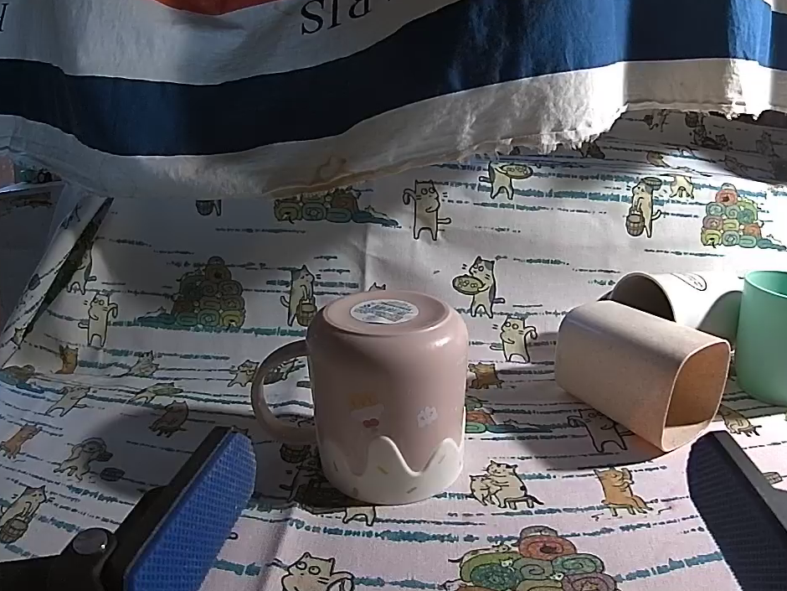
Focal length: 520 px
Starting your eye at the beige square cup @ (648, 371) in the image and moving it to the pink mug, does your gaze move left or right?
left

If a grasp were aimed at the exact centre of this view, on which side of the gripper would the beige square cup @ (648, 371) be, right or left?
right

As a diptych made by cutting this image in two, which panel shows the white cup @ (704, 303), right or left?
right

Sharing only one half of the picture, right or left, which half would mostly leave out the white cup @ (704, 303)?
left

